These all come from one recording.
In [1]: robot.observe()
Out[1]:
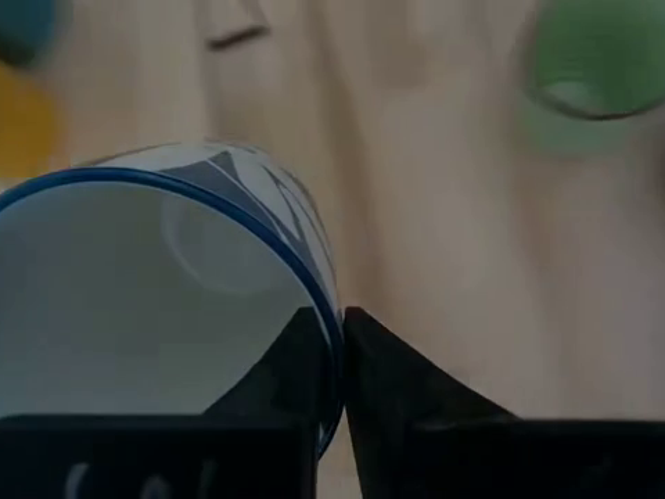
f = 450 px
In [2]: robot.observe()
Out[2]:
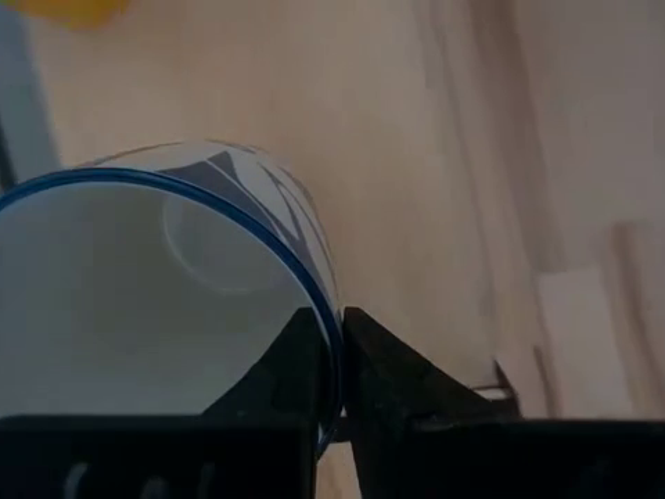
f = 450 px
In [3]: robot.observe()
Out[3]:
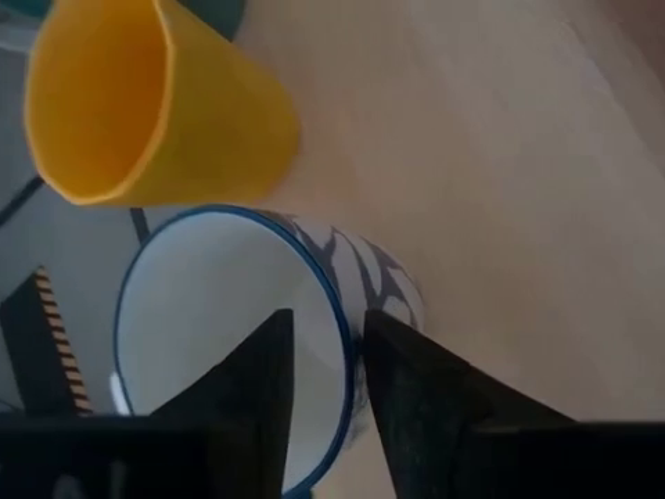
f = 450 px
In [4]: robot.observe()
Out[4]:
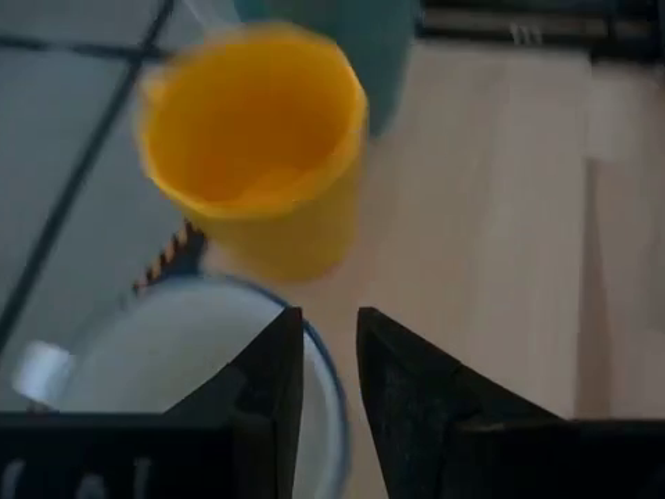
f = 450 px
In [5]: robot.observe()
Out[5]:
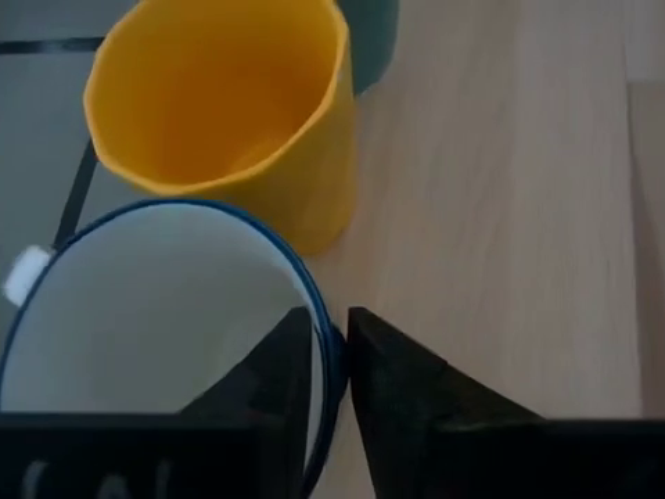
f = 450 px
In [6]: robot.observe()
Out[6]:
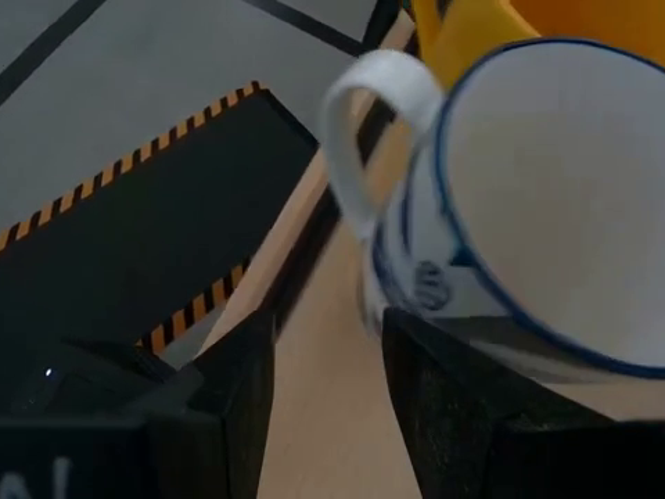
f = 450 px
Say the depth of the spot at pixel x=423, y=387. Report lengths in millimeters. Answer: Approximately 83 millimeters.
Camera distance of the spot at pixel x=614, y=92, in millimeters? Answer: Approximately 119 millimeters.
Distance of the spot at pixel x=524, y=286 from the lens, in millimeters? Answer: Approximately 96 millimeters.
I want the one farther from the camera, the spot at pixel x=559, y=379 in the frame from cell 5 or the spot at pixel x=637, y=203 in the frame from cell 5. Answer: The spot at pixel x=637, y=203 in the frame from cell 5.
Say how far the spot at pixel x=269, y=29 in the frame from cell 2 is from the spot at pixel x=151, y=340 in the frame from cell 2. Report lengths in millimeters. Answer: Approximately 153 millimeters.
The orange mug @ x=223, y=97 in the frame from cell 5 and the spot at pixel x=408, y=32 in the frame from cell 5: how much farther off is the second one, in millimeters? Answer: Approximately 58 millimeters.
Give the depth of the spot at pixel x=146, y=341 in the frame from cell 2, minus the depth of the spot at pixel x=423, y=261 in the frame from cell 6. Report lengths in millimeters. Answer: 25 millimeters.
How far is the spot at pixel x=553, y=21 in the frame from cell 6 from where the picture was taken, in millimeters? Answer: Approximately 192 millimeters.
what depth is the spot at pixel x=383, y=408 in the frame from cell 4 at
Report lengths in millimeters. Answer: Approximately 86 millimeters.
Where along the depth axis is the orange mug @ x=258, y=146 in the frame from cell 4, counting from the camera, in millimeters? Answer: Approximately 226 millimeters.
